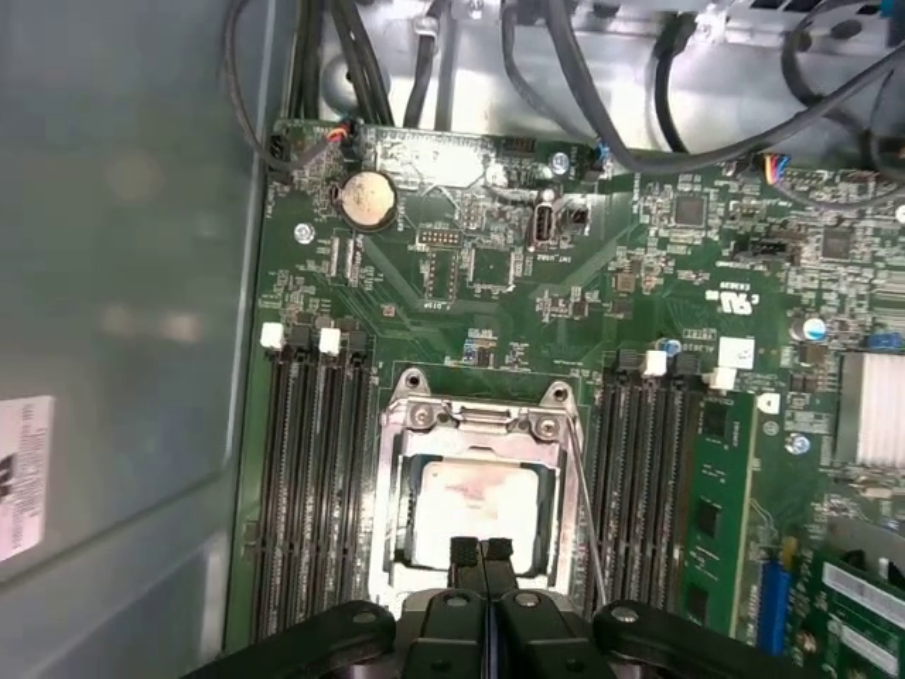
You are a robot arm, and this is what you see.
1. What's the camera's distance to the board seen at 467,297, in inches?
Roughly 8.4 in from the viewpoint.
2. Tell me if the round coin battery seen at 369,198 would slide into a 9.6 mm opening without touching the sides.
nope
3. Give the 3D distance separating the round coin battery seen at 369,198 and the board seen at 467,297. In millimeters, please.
Roughly 51 mm.
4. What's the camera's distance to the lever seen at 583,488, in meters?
Around 0.210 m.
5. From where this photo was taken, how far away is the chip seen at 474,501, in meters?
The camera is 0.204 m from the chip seen at 474,501.
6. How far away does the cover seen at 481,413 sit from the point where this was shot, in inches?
I'd estimate 8.1 in.
